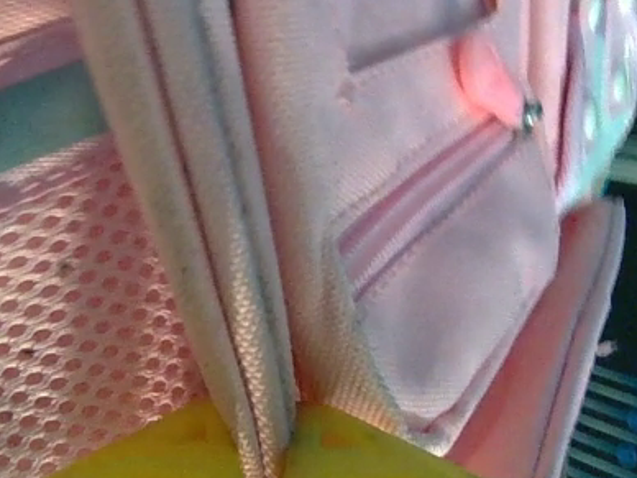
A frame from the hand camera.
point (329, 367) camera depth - 9.6 centimetres
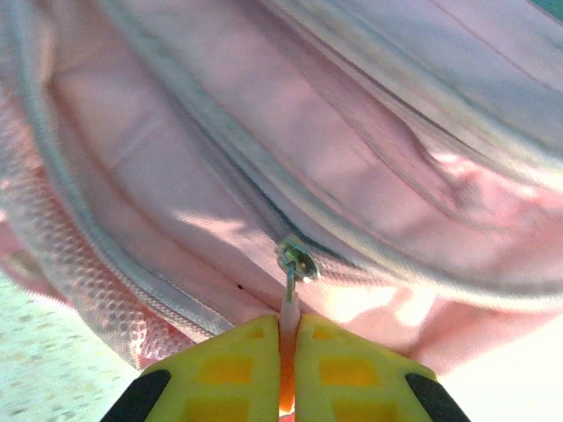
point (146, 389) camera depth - 5.8 centimetres
